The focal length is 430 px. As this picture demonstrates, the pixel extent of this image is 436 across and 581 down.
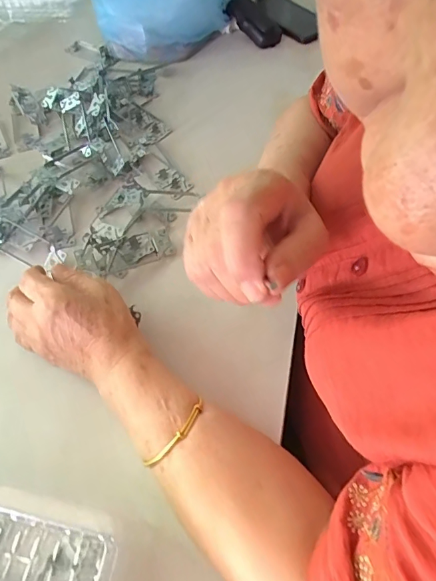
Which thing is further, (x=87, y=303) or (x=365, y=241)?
(x=87, y=303)

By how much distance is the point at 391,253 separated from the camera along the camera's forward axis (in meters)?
0.28

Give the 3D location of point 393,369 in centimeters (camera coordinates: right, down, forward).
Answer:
(9.6, 4.2, 23.6)

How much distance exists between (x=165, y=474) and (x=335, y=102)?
35.6 cm

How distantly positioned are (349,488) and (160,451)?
137 mm

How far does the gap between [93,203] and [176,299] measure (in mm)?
179

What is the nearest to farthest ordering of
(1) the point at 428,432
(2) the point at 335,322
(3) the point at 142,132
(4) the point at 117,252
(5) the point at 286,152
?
(1) the point at 428,432 → (2) the point at 335,322 → (5) the point at 286,152 → (4) the point at 117,252 → (3) the point at 142,132

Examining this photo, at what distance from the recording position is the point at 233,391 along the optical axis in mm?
419

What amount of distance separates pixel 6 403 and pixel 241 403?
0.734ft

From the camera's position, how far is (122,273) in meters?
0.48

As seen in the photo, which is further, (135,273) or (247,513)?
(135,273)

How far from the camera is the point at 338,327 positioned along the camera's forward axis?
27.4 cm

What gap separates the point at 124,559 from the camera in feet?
1.14

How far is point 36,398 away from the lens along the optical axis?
43.0cm

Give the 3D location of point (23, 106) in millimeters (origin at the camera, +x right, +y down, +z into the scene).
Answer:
(-298, -283, 639)

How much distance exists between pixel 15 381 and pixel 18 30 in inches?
25.67

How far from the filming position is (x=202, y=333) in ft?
1.47

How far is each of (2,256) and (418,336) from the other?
1.461 ft

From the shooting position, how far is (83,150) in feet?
1.83

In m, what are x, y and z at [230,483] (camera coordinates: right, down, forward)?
(0.009, 0.135, 0.313)

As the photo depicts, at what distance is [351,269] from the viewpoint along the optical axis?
0.31 metres

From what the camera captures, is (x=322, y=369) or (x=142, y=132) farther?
(x=142, y=132)

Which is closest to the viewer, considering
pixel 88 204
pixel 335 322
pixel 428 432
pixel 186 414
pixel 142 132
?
pixel 428 432
